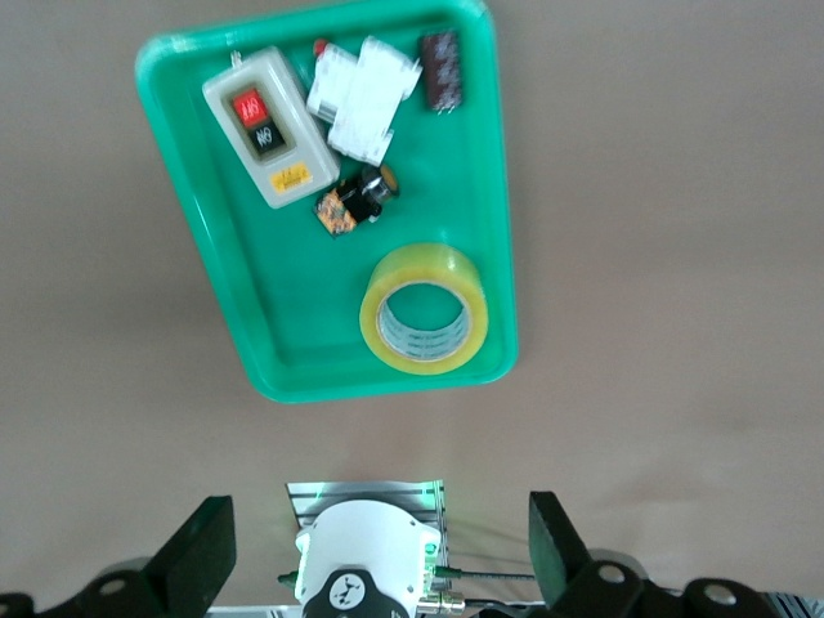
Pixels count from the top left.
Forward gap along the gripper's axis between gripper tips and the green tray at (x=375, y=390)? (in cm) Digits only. 32.4
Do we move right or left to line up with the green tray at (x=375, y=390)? left
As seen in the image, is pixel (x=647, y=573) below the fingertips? yes
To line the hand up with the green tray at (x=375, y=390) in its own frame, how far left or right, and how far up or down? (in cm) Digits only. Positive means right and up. (-3.0, -4.1)
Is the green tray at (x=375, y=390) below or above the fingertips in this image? above
